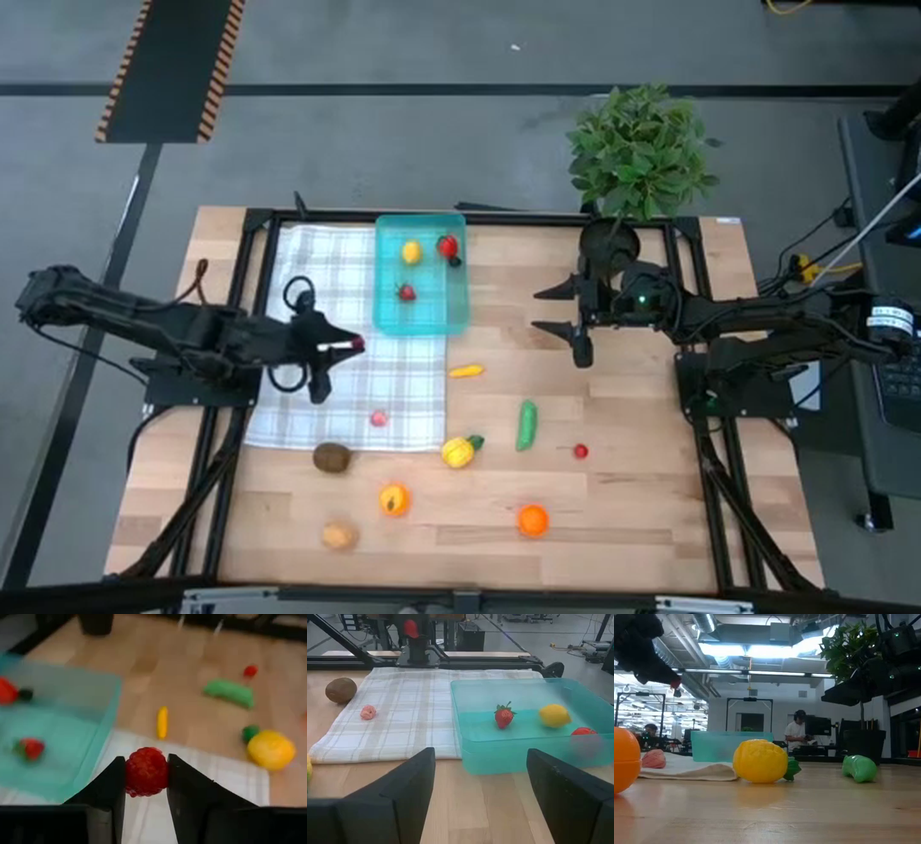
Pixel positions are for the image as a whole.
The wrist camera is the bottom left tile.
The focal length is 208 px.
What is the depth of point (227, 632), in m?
0.595
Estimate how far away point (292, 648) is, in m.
0.554
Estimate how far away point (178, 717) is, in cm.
36.0
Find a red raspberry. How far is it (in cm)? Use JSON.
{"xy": [146, 771], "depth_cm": 9.4}
